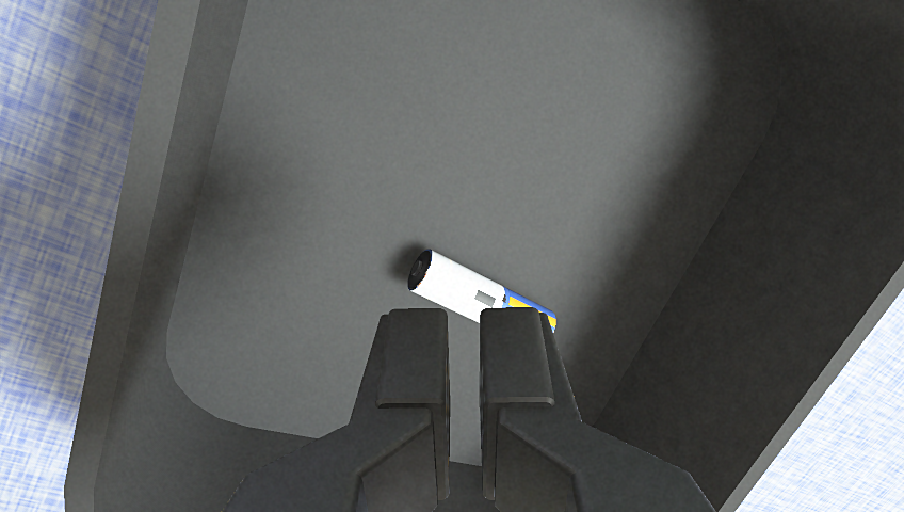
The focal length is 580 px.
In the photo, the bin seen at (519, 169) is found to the right of the gripper.
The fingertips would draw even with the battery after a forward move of 0.068m.
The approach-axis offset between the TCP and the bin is 0.090m.
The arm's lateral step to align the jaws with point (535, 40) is 0.021m right.
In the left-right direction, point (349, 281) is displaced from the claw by 0.036m left.
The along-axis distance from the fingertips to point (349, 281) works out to 0.074m.
